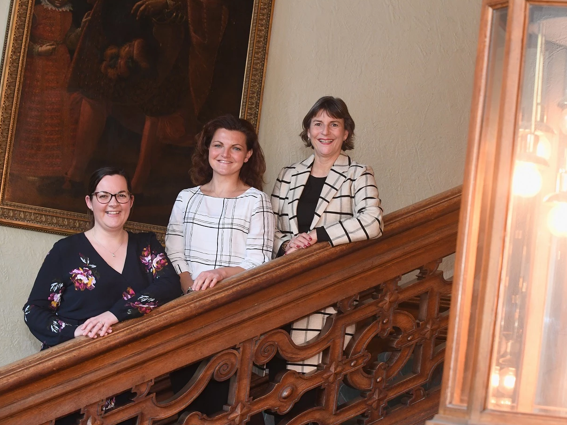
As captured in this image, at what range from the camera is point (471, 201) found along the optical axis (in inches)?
81.4

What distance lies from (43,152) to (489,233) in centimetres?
309

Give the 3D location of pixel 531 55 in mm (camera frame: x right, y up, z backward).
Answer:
(674, 427, -2028)

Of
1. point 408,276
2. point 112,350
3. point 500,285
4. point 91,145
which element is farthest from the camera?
point 408,276

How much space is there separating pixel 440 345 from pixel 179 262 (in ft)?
4.53

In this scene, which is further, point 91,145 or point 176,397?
point 91,145

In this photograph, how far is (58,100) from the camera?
14.5 ft

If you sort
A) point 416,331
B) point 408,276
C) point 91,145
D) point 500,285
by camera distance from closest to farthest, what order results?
1. point 500,285
2. point 416,331
3. point 91,145
4. point 408,276

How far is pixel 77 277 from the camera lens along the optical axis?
318 cm

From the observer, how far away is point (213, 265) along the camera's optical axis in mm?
3590

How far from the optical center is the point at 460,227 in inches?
82.2

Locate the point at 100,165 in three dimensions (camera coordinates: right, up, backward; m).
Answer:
(-1.11, 0.29, -4.55)

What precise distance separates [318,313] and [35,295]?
1.27 meters

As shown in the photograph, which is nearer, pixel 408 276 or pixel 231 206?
pixel 231 206

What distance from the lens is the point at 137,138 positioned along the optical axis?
4685mm

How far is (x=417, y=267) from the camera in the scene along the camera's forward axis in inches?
137

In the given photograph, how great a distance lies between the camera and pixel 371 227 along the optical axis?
3.29m

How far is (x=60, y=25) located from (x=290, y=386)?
2634mm

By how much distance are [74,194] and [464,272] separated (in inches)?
117

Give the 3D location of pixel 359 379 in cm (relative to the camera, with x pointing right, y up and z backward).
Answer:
(33, -73, -328)

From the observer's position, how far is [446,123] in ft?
17.5

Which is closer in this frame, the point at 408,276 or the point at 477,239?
the point at 477,239

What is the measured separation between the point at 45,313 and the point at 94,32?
2114mm
